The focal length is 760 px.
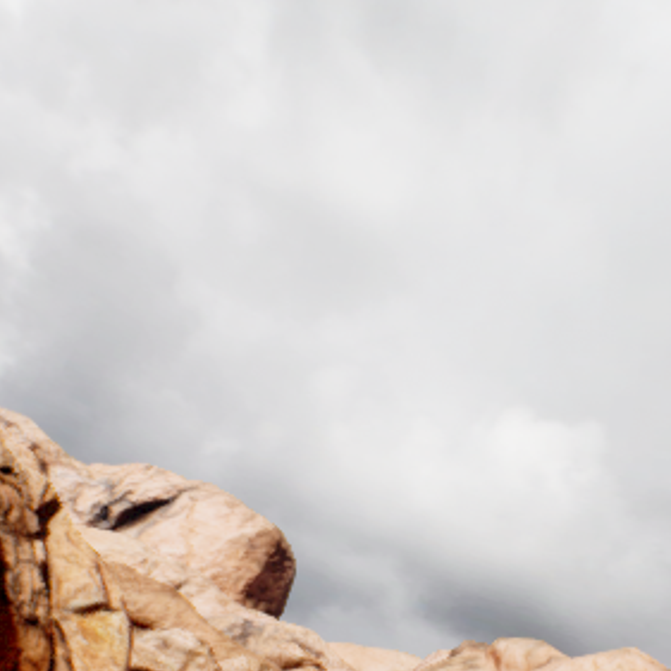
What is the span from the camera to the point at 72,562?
14.6 m

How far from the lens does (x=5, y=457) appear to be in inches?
540

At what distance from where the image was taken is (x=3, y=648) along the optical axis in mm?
10461

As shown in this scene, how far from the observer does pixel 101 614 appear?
1408cm

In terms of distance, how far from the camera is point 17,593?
1130 centimetres
